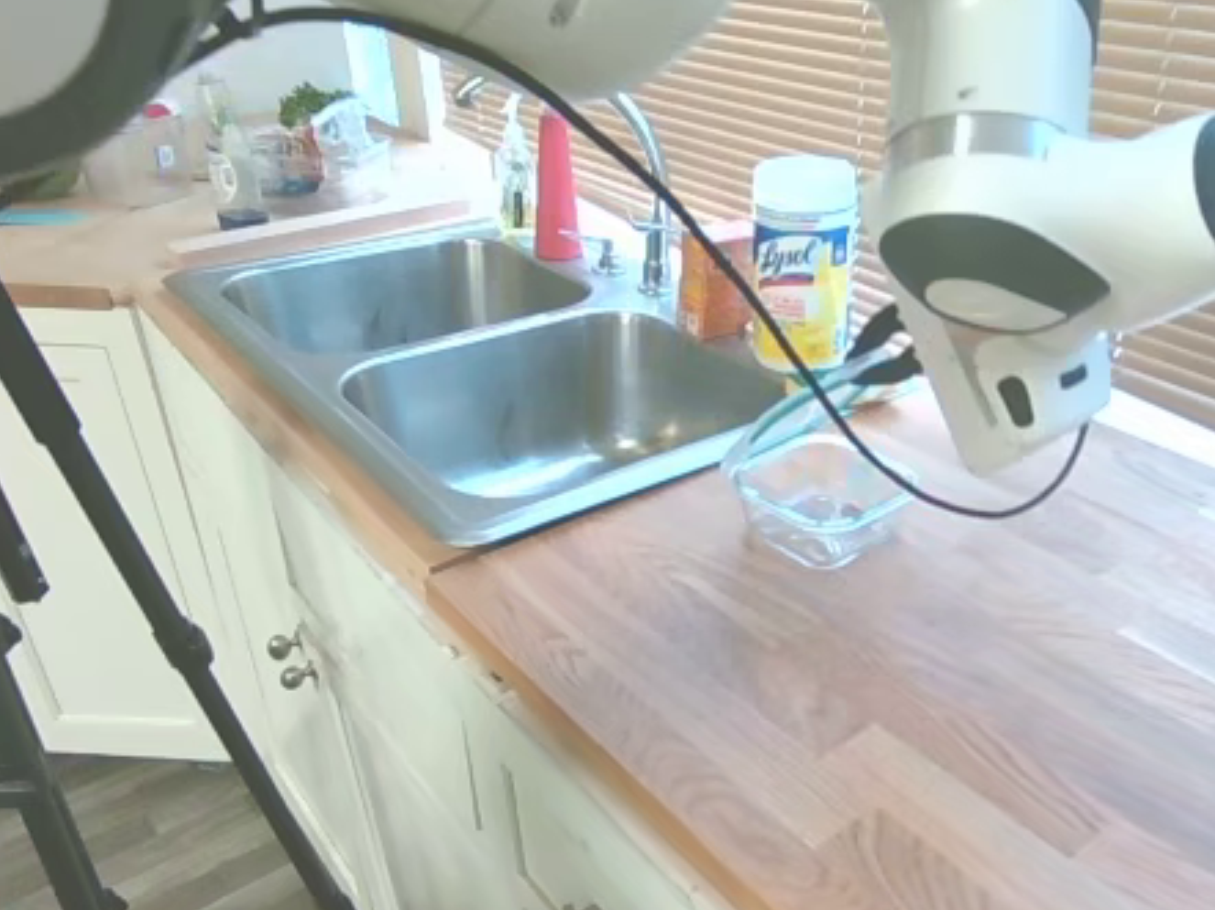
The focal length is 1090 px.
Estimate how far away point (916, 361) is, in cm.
71.3
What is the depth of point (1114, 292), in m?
0.518
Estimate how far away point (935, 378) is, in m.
0.690
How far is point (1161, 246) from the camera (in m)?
0.480
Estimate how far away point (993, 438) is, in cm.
66.3
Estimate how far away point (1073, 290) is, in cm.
49.6
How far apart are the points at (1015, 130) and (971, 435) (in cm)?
24.2
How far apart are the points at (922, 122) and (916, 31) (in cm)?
4.9
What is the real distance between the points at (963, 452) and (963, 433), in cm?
1.4
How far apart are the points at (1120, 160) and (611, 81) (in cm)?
23.2
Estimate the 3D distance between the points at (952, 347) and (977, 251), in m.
0.194
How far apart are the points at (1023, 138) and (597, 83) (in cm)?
20.2
